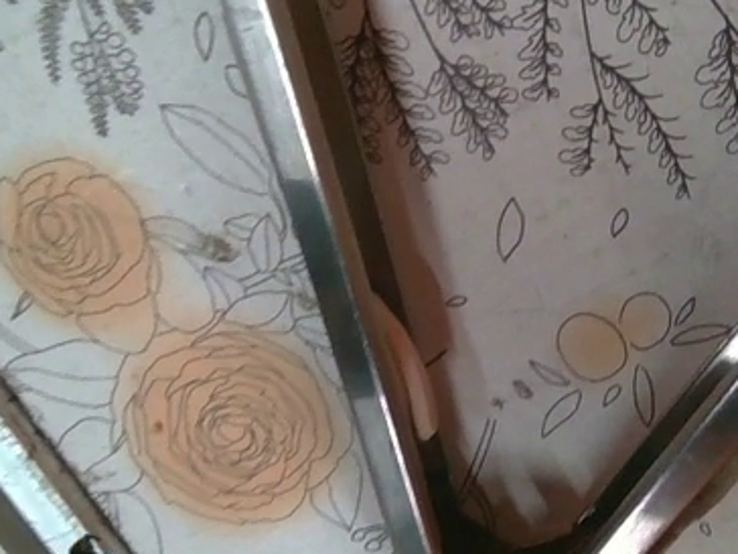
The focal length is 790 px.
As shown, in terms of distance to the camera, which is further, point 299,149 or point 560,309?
point 560,309

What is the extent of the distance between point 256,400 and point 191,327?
0.017 m

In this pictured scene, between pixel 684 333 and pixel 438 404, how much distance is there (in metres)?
0.043

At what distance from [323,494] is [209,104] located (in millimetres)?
69

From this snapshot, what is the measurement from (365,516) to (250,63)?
3.21 inches

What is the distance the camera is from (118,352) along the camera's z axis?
143mm

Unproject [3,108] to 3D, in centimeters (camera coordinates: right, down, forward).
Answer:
(-5.7, -2.6, 13.5)

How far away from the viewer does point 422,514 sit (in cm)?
12.1

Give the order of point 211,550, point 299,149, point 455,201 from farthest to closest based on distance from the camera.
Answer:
point 211,550 → point 455,201 → point 299,149

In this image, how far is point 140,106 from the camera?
0.131 metres

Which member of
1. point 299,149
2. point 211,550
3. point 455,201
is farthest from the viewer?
point 211,550

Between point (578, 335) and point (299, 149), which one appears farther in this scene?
point (578, 335)

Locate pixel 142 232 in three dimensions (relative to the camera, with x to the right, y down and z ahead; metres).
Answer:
(-0.037, -0.007, 0.137)

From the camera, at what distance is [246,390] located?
0.462ft

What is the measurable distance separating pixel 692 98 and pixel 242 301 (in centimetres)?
7.9

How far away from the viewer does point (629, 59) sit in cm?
11.6

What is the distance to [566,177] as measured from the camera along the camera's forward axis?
0.401ft

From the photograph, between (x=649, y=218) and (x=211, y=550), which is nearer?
(x=649, y=218)

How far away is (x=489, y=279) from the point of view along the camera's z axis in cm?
12.8

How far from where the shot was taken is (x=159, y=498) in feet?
0.490

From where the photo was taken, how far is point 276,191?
13.1 centimetres

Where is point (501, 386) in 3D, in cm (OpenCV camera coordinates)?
(2.3, 1.9, 13.3)
